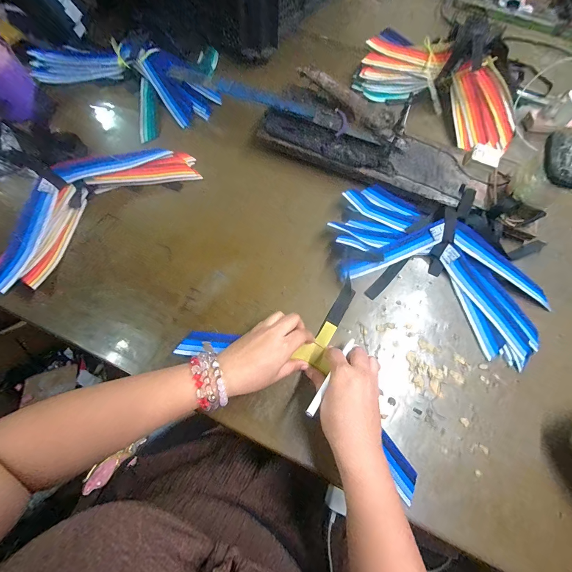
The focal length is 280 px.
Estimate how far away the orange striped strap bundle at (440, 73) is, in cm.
57.9
